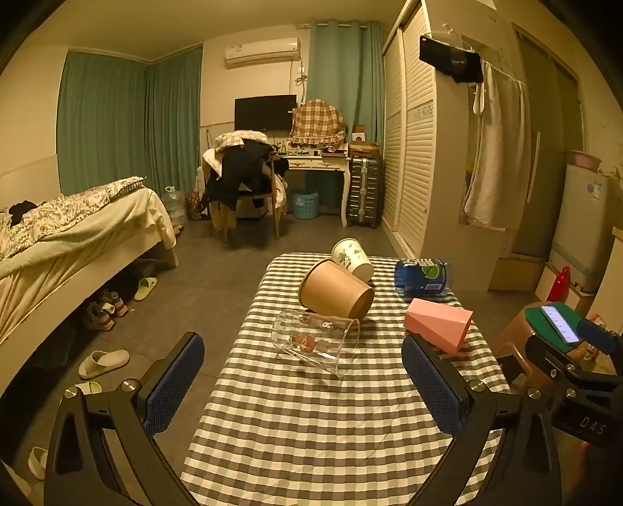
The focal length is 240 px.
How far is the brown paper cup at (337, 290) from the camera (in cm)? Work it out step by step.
Physical size ~ 7.2 cm
Edge pixels: (322, 315), (349, 273)
Size in the image = sqrt((349 - 322)**2 + (315 - 273)**2) = 50 px
Distance = focal length * physical size / size in the image = 240 * 7.2 / 50 = 34.6 cm
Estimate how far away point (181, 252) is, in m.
1.844
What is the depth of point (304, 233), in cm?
222.3
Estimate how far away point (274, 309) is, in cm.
39.8
